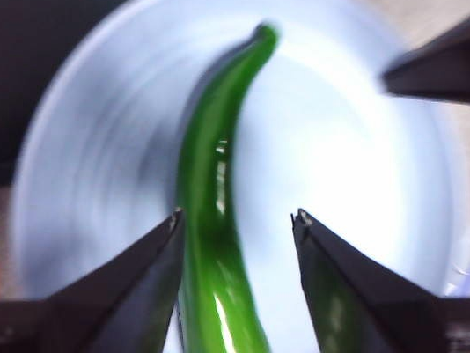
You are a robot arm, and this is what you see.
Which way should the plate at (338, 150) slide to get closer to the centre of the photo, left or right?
left
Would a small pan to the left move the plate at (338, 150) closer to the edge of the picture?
yes
